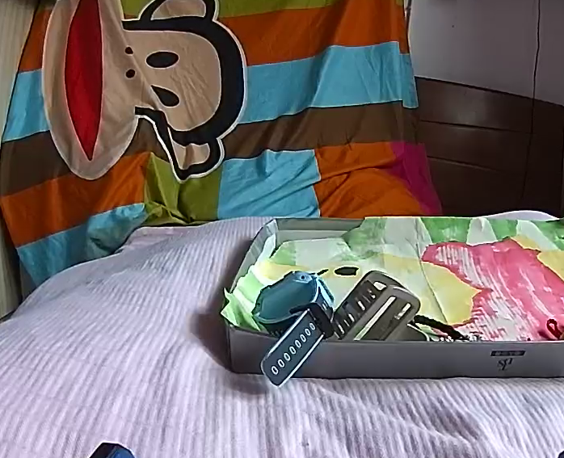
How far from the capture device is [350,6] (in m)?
1.567

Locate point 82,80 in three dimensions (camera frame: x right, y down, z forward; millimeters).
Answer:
(-595, -452, 1348)

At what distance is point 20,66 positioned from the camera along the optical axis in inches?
51.25

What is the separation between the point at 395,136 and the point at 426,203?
0.846 ft

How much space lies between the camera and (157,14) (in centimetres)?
151.8

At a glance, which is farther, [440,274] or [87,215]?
[87,215]

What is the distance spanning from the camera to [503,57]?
169.6cm

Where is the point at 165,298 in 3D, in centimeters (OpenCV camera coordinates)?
(-8.5, 4.8, 35.0)

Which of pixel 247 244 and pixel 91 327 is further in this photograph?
pixel 247 244

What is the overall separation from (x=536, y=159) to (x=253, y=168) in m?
1.081

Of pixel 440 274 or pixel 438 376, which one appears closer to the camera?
pixel 438 376

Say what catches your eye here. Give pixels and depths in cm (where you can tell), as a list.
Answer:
- teal watch [292, 301]
- striped monkey sheet [225, 67]: 156.0 cm
- shallow grey cardboard box [458, 363]: 29.1 cm
- dark cord [439, 327]

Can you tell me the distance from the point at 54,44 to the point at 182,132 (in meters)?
0.504

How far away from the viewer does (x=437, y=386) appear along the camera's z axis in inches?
11.04

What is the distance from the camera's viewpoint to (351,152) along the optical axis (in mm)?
1500

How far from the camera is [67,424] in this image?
0.640 feet

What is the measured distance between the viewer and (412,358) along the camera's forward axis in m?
0.293

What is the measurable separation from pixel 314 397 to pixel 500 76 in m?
1.780
